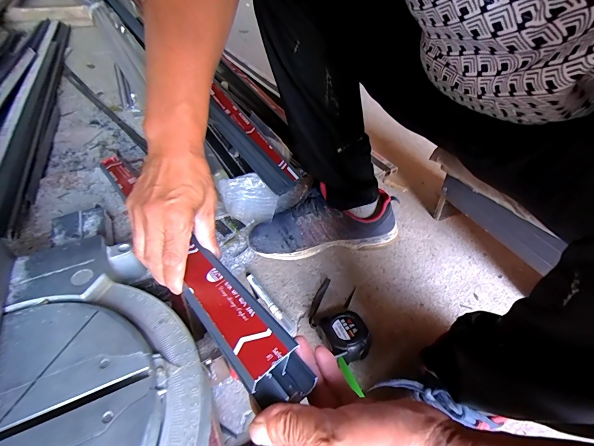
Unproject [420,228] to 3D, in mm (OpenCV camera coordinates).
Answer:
(261, 11, 665)

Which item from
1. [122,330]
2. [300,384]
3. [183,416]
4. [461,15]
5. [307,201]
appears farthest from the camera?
[307,201]

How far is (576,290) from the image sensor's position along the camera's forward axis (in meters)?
0.167

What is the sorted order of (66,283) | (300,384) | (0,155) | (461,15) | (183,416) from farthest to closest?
1. (0,155)
2. (66,283)
3. (183,416)
4. (300,384)
5. (461,15)

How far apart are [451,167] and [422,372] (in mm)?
344

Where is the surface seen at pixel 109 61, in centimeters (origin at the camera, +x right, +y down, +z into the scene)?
(-75.5, -64.7, 127.0)

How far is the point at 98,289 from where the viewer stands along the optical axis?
41.1cm

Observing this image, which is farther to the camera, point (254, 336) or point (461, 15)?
point (254, 336)

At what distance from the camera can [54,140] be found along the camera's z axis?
83.7 cm

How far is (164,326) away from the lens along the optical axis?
389 mm

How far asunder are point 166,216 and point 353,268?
14.33 inches

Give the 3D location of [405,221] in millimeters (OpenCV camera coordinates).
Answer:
(233, -2, 679)

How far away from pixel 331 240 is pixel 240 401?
30.3cm

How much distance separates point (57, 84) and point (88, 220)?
2.885ft

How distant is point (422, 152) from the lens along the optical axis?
34.28 inches

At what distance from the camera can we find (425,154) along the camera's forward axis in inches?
33.73

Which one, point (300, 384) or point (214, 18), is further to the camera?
point (214, 18)

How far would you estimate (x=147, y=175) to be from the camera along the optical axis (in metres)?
0.340

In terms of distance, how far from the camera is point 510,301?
0.536m

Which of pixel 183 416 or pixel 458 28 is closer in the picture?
pixel 458 28

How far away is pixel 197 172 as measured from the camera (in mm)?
345

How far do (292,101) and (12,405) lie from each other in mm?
492

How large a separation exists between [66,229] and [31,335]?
0.658 feet
